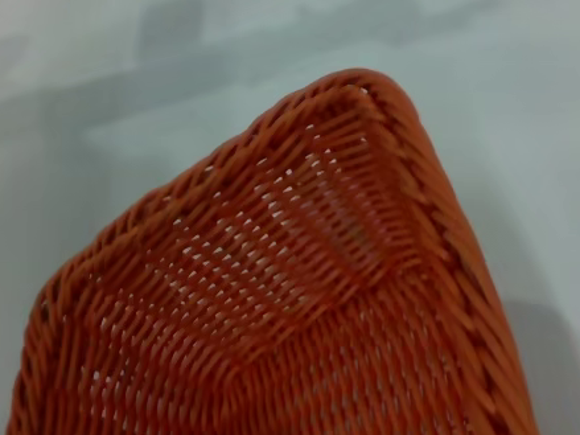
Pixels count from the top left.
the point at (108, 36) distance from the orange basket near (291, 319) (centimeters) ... 35.0
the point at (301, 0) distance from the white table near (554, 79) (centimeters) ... 22.7
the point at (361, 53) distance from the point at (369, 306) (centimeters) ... 22.8
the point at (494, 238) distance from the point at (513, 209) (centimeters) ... 2.4
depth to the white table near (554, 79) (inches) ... 20.6
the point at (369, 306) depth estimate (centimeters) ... 43.9
